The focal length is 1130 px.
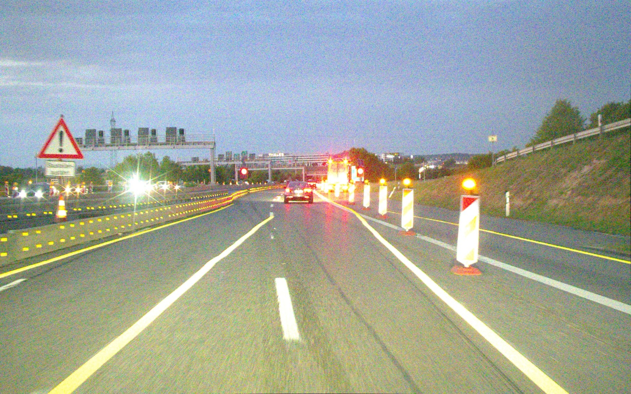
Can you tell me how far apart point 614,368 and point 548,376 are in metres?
0.69

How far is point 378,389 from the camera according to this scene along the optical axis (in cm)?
808

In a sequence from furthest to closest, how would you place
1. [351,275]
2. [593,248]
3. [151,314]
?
[593,248], [351,275], [151,314]

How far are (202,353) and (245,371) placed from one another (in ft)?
3.01

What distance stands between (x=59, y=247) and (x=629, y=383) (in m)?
16.0

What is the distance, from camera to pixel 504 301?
1395cm

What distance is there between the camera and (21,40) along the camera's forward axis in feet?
88.8

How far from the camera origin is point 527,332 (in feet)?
36.1

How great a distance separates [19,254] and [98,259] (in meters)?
1.46

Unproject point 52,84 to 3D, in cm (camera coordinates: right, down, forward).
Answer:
(-634, -262, 2735)

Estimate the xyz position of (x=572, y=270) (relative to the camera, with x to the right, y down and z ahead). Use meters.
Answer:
(4.30, 1.28, 18.64)

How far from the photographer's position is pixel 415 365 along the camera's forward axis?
30.1 feet

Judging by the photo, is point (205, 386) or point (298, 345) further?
point (298, 345)

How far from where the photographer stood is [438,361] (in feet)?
30.8

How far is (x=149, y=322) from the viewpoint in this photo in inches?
459

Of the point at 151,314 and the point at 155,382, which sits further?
the point at 151,314

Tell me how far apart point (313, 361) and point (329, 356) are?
373 mm

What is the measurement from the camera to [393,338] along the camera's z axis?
34.8ft

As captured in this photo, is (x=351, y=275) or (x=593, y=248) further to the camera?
(x=593, y=248)

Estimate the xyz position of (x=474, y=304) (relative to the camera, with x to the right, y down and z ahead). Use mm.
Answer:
(1918, 1325, 13401)

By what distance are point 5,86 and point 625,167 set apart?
25.9 meters

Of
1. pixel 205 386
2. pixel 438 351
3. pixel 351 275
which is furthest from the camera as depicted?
pixel 351 275

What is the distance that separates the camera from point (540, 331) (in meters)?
11.2
